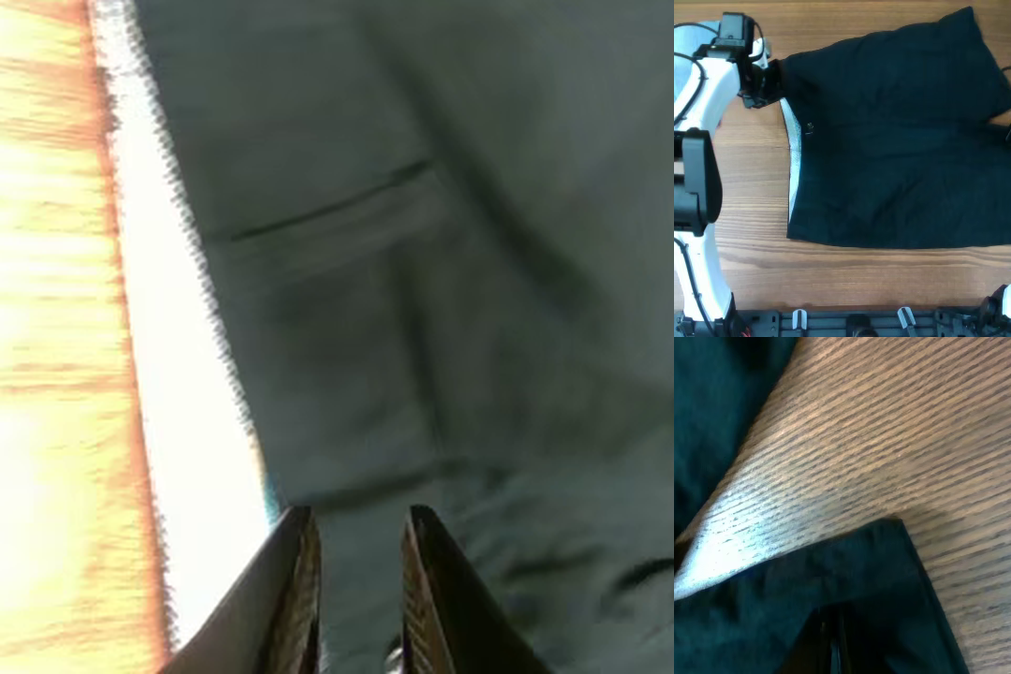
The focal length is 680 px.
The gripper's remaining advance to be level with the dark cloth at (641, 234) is 9.0 centimetres.
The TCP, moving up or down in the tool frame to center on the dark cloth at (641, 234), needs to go 1.1 centimetres up.
